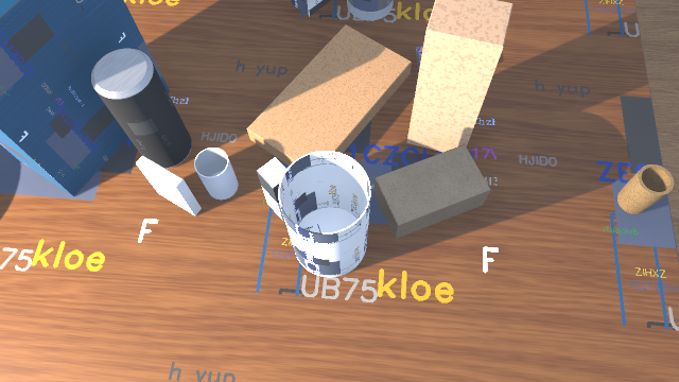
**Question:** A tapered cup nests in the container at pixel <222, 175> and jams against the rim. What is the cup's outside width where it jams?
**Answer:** About 30 millimetres

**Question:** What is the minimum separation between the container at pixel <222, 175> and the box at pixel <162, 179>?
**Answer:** About 16 millimetres

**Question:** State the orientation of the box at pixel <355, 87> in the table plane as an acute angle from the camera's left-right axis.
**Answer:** About 53 degrees

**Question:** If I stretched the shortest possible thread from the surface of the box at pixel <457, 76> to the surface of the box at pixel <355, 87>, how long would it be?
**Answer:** About 32 millimetres

